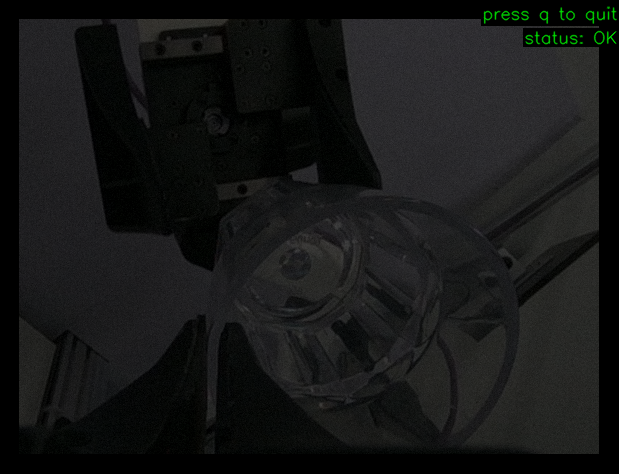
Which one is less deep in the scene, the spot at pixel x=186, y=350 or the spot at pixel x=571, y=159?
spot at pixel x=186, y=350
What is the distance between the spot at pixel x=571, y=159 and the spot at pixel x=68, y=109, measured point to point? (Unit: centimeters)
79.0
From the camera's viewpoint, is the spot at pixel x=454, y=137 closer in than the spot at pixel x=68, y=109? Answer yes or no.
no
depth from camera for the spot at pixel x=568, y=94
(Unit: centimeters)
94.0
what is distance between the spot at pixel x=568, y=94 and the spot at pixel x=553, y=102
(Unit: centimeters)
2.8
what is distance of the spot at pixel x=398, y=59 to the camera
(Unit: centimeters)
83.8
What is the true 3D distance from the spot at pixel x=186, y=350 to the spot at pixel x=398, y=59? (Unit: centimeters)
78.5
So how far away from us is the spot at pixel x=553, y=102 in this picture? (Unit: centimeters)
93.8
